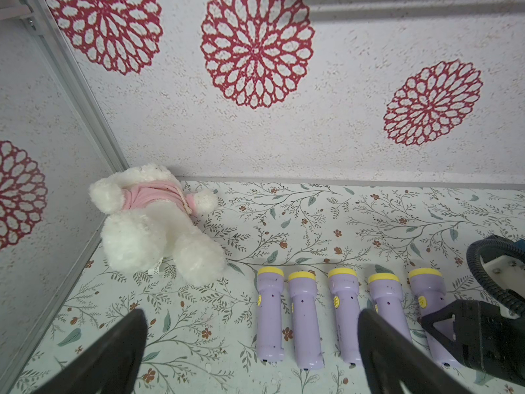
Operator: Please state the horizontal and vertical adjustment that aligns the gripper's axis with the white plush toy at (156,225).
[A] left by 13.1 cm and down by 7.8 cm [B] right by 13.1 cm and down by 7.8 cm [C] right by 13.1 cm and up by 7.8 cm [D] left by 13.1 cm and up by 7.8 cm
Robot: A
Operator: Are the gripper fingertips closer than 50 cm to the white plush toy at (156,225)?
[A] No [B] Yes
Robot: B
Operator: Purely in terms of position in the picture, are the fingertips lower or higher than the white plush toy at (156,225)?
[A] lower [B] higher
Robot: A
